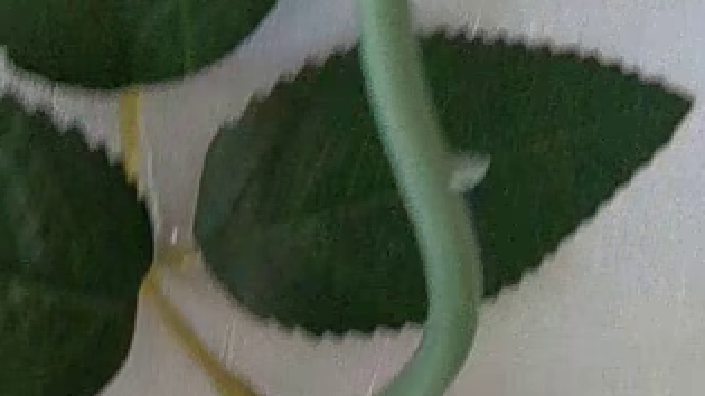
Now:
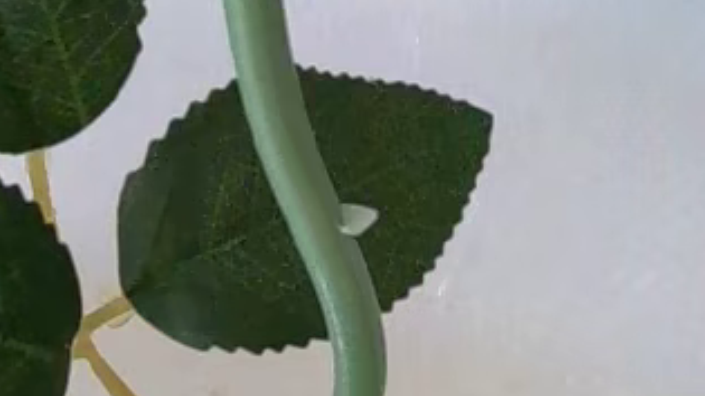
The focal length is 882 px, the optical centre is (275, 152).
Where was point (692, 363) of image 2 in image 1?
out of view
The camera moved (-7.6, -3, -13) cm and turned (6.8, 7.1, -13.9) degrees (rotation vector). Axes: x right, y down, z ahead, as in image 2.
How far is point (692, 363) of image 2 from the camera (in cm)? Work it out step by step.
Match in image 1: out of view, so can't triangulate
Depth ≈ 24.4 cm
